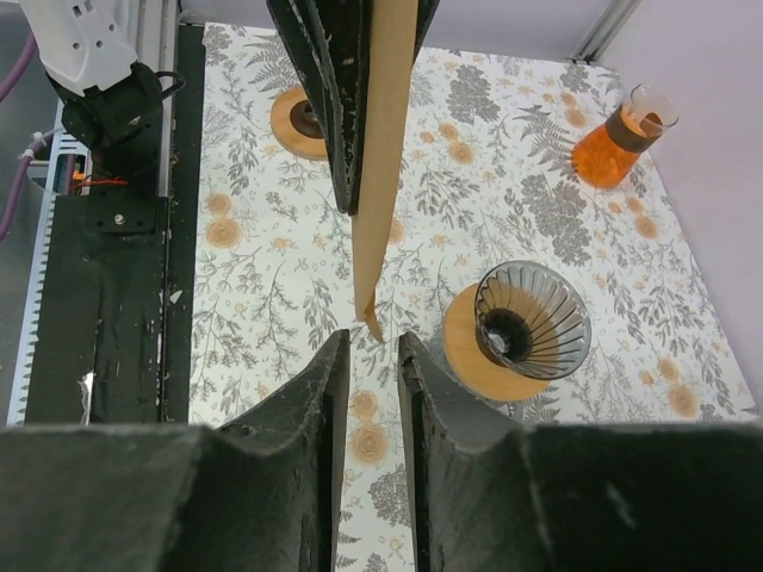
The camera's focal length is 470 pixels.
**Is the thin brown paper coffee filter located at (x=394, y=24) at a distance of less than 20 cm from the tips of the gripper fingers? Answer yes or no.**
Yes

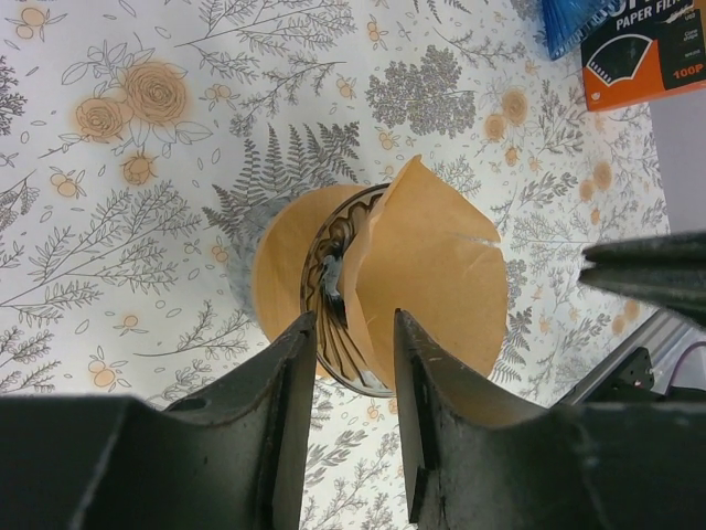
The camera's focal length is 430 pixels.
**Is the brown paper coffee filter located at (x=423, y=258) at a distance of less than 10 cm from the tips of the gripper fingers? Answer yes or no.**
Yes

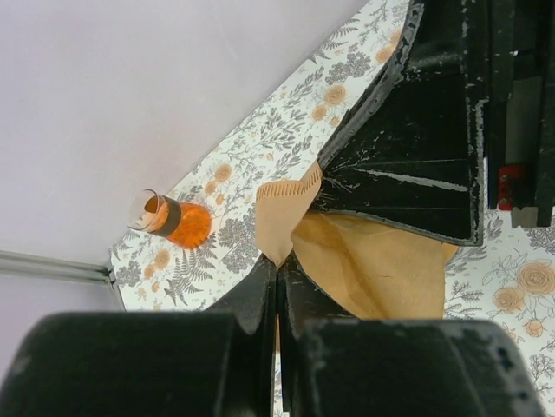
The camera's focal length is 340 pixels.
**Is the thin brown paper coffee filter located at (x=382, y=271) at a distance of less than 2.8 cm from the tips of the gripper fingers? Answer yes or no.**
No

